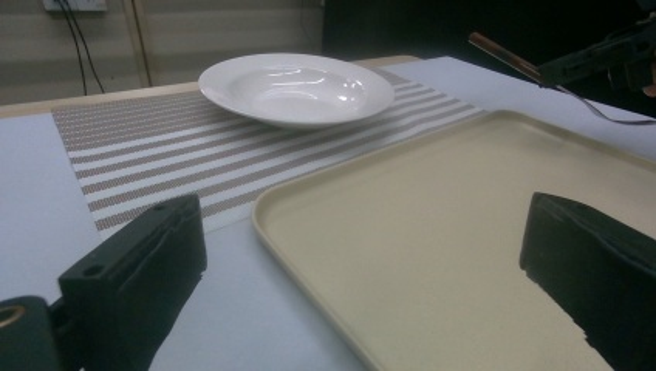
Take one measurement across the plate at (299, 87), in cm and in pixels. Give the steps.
Physical size: about 20.7 cm
Opposite edges: (200, 90), (393, 90)
Size in pixels = 393 - 200 = 193 px
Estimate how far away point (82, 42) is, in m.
1.155
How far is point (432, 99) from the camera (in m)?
0.468
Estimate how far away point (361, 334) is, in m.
0.169
